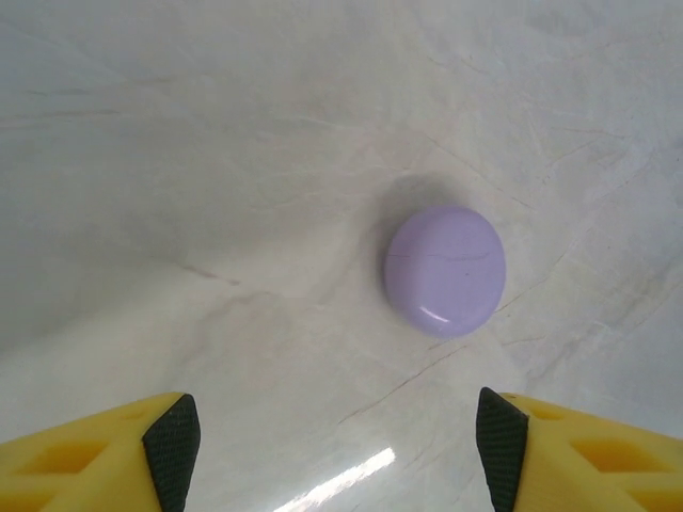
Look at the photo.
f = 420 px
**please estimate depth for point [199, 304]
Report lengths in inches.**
5.1

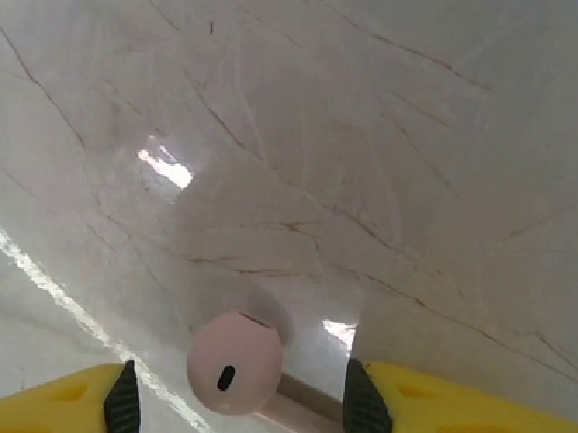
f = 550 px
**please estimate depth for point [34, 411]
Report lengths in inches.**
2.8

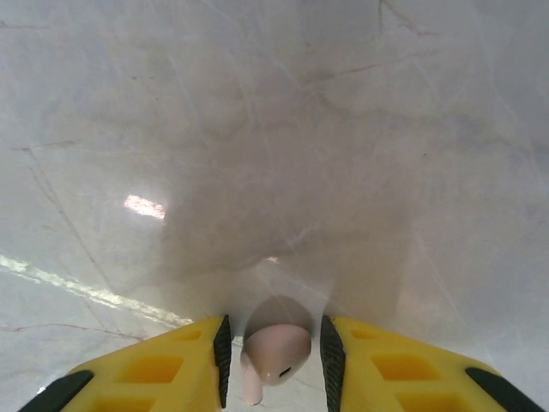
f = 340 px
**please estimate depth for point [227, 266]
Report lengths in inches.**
3.3

